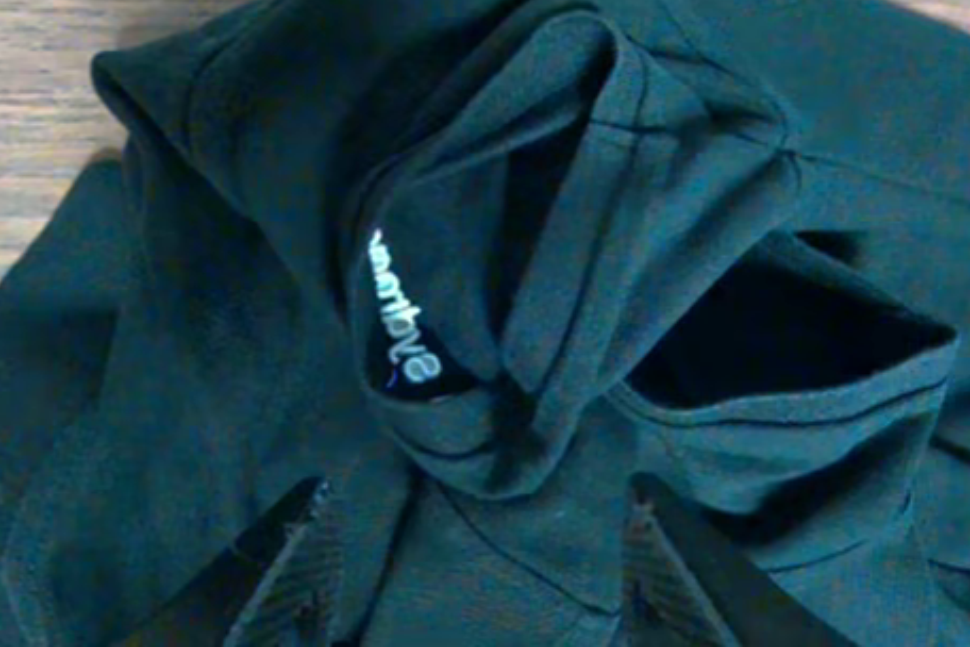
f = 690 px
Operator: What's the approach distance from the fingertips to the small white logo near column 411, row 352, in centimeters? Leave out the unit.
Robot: 6.7
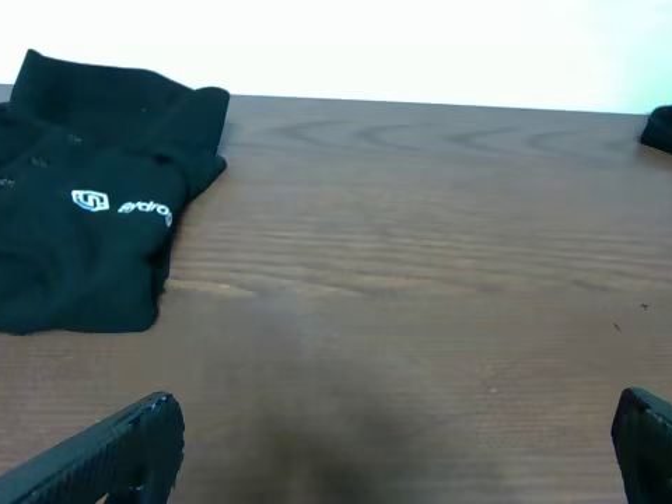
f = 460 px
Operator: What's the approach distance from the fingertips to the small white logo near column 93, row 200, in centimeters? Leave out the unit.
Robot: 23.5
